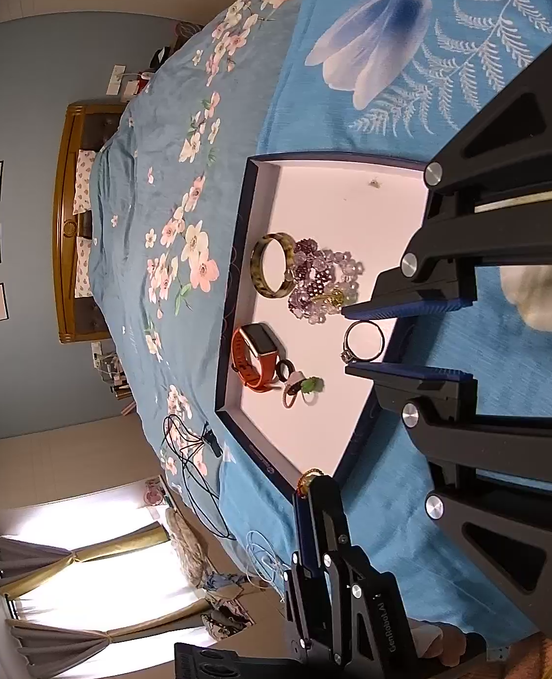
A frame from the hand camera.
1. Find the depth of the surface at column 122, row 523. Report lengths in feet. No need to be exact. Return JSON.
{"value_ft": 7}
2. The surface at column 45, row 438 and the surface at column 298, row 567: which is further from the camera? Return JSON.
{"value": "surface at column 45, row 438"}
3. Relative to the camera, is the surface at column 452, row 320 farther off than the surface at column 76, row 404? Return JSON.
{"value": false}
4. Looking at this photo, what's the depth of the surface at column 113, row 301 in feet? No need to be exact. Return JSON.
{"value_ft": 5}
